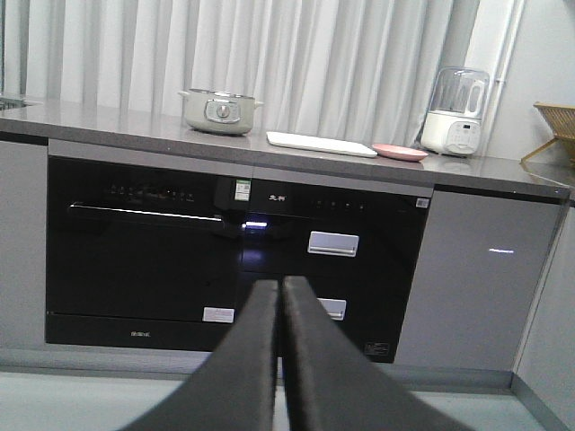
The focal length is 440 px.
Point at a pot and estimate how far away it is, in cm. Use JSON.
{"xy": [222, 112], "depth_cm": 148.0}
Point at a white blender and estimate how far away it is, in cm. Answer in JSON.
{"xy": [452, 129], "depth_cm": 182.4}
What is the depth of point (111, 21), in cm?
179.7
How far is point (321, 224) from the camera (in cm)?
143.8
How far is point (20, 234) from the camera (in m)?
1.326
